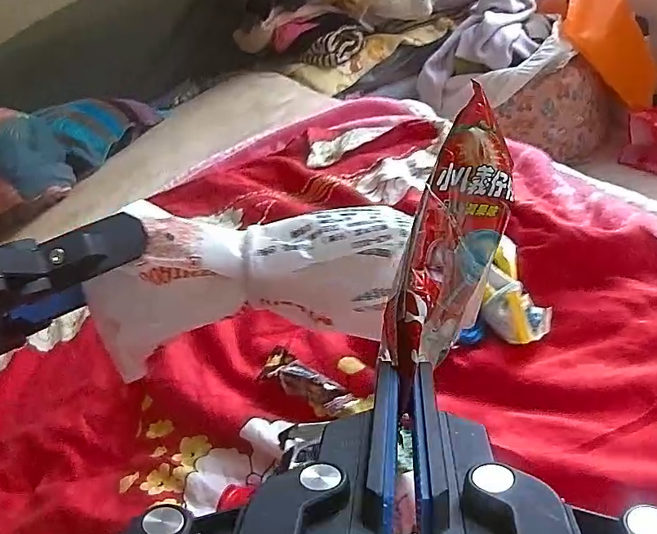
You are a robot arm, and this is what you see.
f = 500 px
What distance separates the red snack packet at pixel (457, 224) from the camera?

131 mm

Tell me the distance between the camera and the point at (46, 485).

343 mm

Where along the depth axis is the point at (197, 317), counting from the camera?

185 mm

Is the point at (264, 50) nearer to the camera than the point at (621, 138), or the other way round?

the point at (621, 138)

